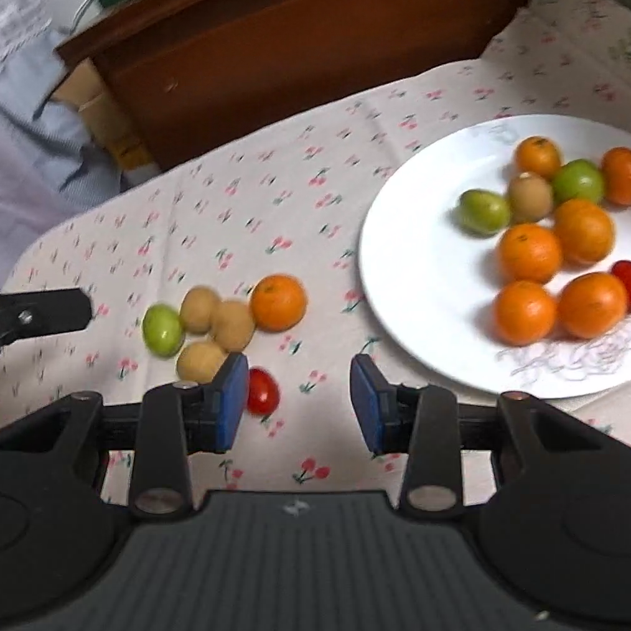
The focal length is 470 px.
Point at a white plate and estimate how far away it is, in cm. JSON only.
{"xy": [401, 273], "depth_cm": 24.6}
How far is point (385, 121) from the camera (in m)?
0.365
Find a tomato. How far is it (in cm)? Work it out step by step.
Pixel: (262, 391)
Edge pixels: (262, 417), (266, 371)
Span in pixels = √((266 − 262)² + (417 − 371)²) = 46 px
Physical span ≈ 2.4 cm
Depth = focal length × physical span / span in pixels = 470 × 2.4 / 46 = 24.5 cm
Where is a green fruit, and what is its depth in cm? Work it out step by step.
Pixel: (162, 329)
Edge pixels: (163, 303), (163, 358)
Span in pixels = 358 − 303 = 55 px
Physical span ≈ 3.4 cm
Depth = focal length × physical span / span in pixels = 470 × 3.4 / 55 = 29.1 cm
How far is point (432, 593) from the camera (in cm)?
3.9
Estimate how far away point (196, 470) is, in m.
0.220
